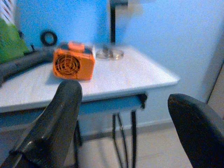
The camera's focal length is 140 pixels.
What's the straight distance from the spot at [68, 134] over to the orange fan seen at [73, 64] (cm)?
24.4
distance camera the orange fan seen at [73, 64]
Use cm.
30.0
Checking: how far is the spot at [7, 129] from the spot at [206, 47] (cm)?
99.4
In this picture, how far from the camera is the spot at [75, 106] (cm)?
8.1
Depth of the spot at [7, 129] from the viewer (cm)?
27.4
Next, the distance between the spot at [75, 106] and the spot at [74, 63]. Use cm.
23.2
Which one's nearer, the spot at [74, 63] or the spot at [68, 134]?
spot at [68, 134]
